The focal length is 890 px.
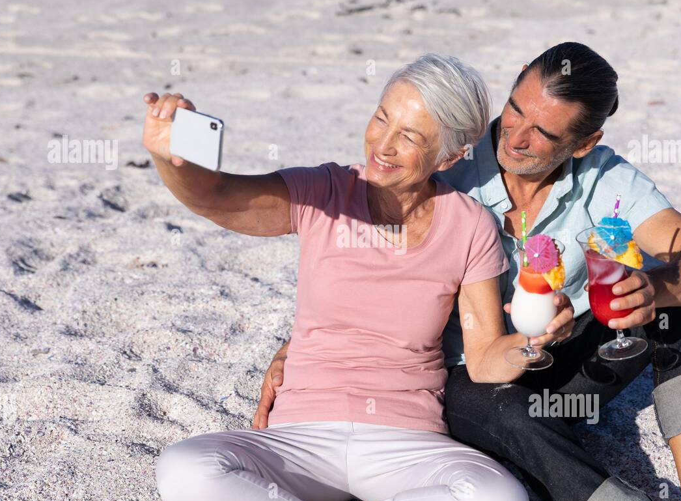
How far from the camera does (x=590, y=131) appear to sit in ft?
8.61

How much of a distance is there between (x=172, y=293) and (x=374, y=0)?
18.6 ft

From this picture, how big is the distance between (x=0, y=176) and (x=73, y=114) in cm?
121

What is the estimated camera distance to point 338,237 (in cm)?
250

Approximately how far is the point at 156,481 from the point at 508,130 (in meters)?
1.41

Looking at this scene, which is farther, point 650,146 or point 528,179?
point 650,146

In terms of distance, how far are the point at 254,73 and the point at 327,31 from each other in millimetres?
1245

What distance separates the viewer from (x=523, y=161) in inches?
101

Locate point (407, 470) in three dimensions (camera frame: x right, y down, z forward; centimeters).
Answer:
(18, 58, 234)

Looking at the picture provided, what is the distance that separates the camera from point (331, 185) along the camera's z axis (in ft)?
8.30

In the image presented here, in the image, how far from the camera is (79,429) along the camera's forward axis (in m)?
2.79

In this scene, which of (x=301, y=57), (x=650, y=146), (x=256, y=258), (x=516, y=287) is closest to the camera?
(x=516, y=287)

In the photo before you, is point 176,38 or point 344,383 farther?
point 176,38

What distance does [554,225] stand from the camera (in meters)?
2.71

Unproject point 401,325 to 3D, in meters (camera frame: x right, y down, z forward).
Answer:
(0.17, 0.21, 2.47)

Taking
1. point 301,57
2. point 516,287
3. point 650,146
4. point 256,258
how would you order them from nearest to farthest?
point 516,287 < point 256,258 < point 650,146 < point 301,57

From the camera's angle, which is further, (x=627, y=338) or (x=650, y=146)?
(x=650, y=146)

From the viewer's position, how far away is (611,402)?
3.00 m

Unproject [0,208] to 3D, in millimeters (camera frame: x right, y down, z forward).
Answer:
(-1634, -200, 4342)

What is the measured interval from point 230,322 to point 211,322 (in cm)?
7

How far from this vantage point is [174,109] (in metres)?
2.15

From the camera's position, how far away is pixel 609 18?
7935 millimetres

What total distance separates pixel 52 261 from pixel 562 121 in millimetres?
2337
